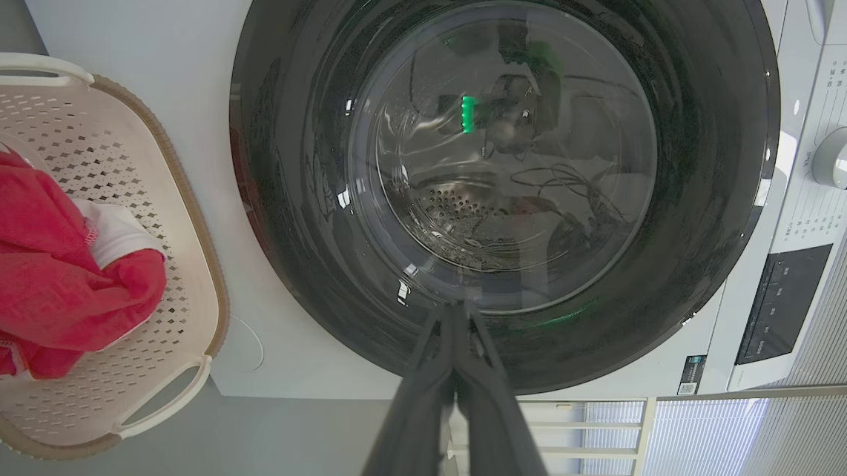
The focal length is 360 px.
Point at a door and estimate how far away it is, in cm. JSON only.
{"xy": [502, 173], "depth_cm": 34.7}
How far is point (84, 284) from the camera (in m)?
0.25
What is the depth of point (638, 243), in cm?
33.4
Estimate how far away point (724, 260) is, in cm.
30.6
